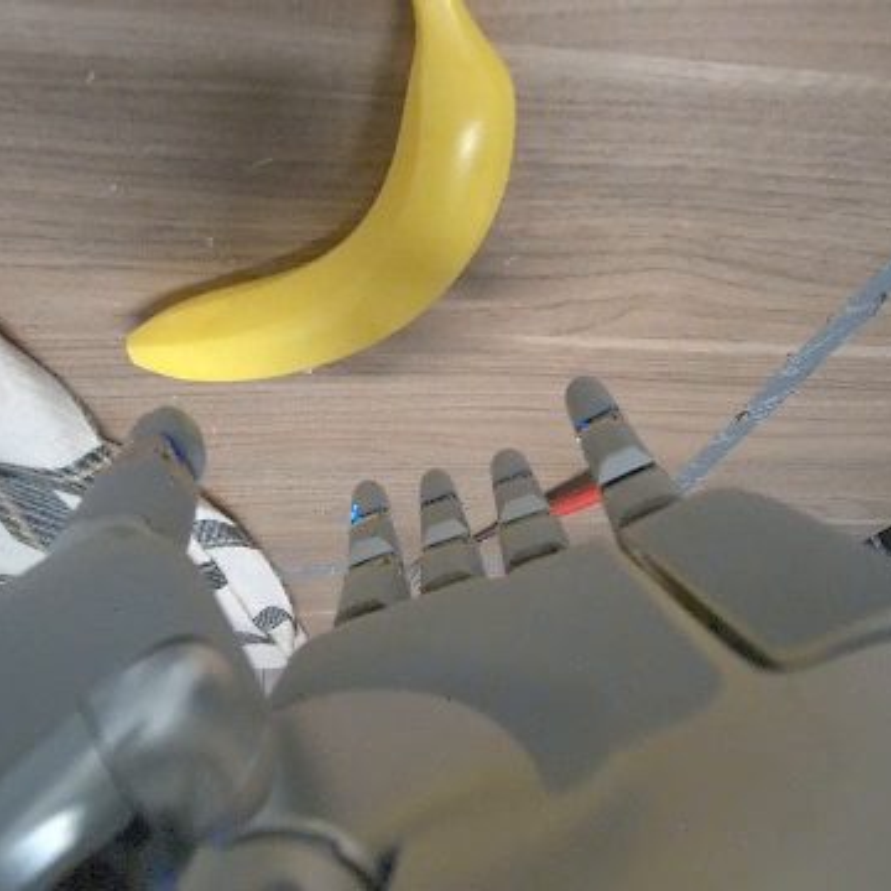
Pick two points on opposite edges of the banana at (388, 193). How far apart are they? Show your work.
Actual size ≈ 13.4 cm
Edges: (231, 379), (502, 61)
Size in pixels = √((502 − 231)² + (379 − 61)²) = 418 px
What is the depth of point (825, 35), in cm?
15.9
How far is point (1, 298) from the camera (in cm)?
21.3
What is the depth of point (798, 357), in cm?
27.2
